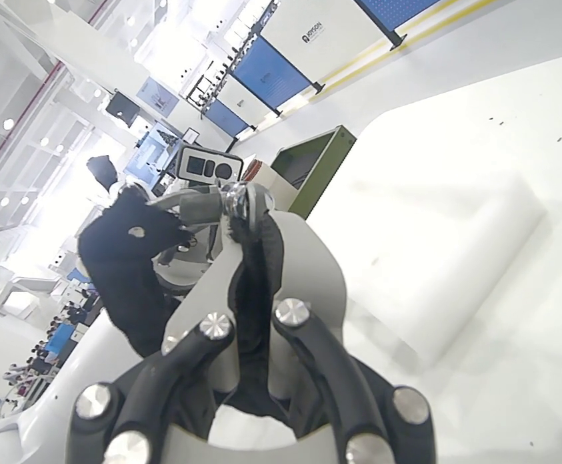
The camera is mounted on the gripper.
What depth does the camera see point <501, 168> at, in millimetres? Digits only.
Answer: 332
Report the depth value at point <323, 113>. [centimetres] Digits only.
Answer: 357.6
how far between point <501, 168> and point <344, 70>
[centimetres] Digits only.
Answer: 384.8
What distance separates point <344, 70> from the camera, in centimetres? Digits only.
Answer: 371.4
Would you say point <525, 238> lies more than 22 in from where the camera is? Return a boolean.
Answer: false
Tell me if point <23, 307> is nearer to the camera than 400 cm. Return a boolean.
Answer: false
